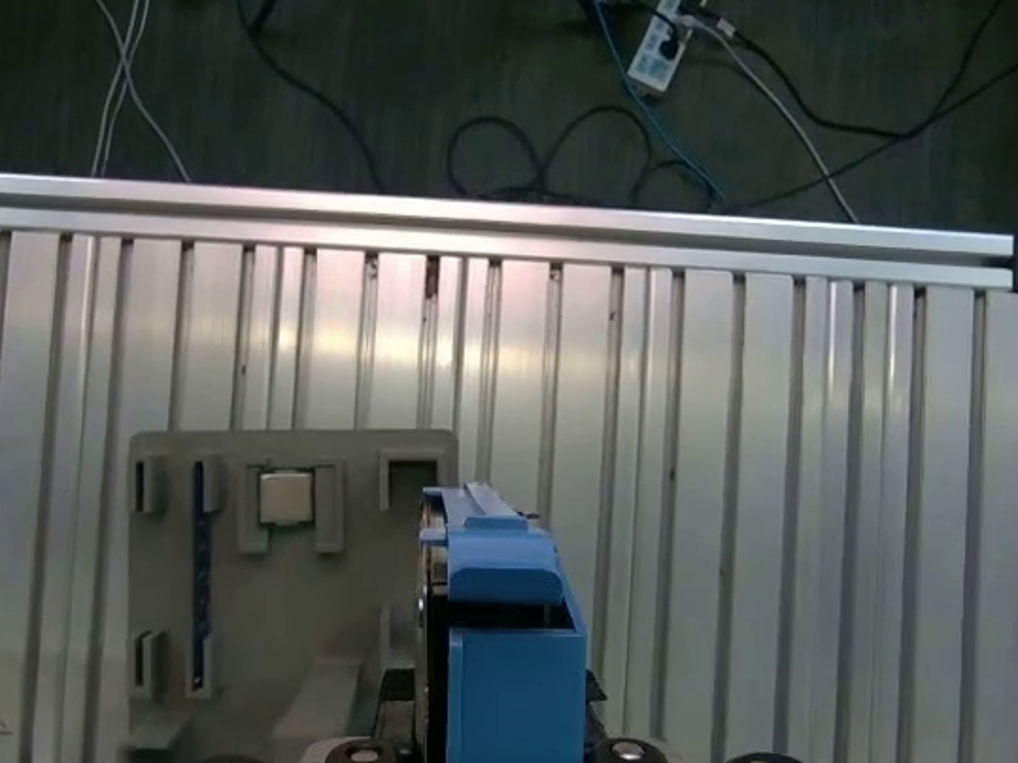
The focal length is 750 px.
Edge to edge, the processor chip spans 0.032 m.
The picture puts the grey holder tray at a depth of 0.468 m.
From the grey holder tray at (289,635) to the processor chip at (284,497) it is 0.087 m.
